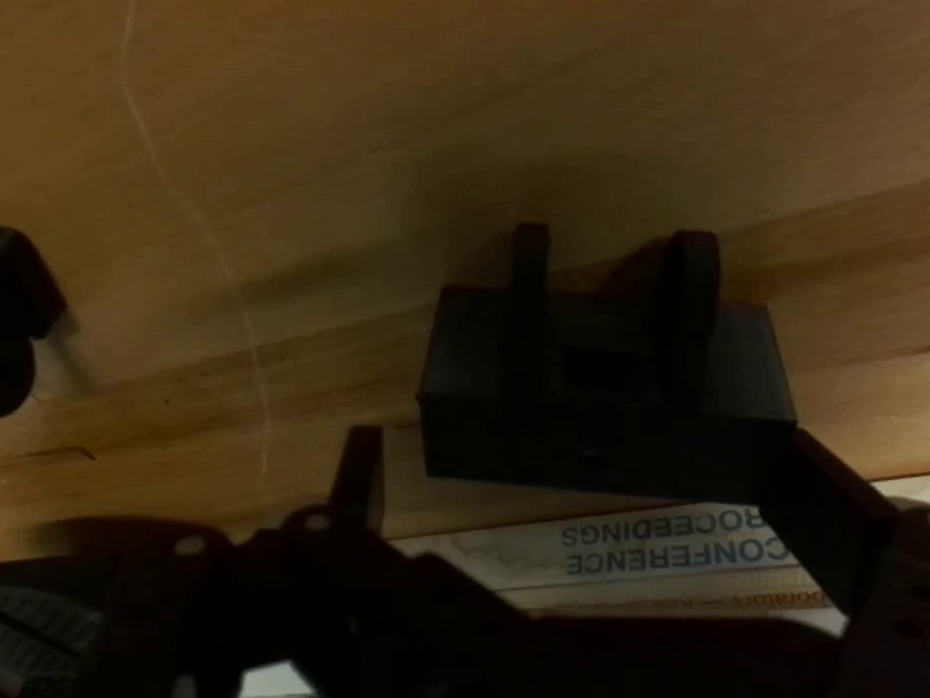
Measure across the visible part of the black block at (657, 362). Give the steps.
Real size ≈ 7.4 cm
Endpoints: (428, 345), (785, 373)
Size in the image = sqrt((785 - 428)^2 + (373 - 345)^2) = 358 px
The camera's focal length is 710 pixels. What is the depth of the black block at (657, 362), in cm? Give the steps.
Distance from the camera = focal length * real size / size in the image = 710 * 7.4 / 358 = 14.7 cm
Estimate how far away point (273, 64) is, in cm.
13.7
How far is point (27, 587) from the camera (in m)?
0.216
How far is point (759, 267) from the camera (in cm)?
15.4
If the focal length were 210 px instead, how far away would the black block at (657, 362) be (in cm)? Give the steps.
Distance from the camera = focal length * real size / size in the image = 210 * 7.4 / 358 = 4.3 cm
